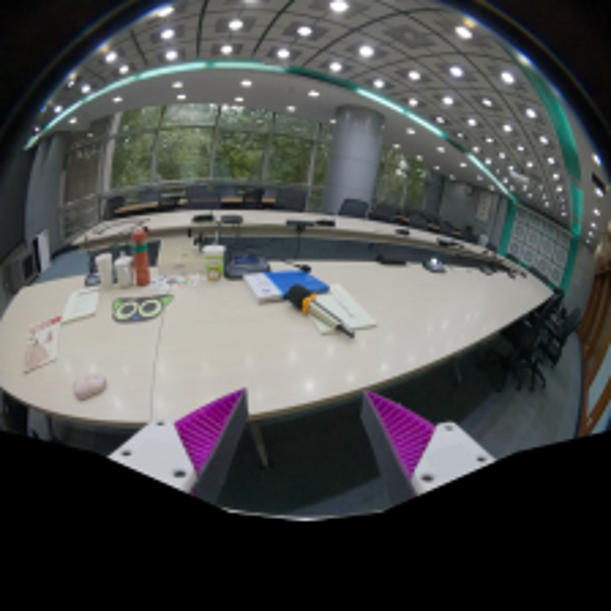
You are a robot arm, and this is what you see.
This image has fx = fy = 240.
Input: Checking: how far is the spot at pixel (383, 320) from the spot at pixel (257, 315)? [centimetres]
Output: 44.0 cm
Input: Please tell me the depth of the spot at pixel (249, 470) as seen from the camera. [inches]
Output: 37.3 in
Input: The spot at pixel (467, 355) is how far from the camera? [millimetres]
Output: 1987 mm
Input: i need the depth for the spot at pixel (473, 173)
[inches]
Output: 213.8 in
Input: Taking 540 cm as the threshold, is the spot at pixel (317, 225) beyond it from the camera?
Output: no
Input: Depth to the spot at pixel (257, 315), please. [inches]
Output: 29.4 in
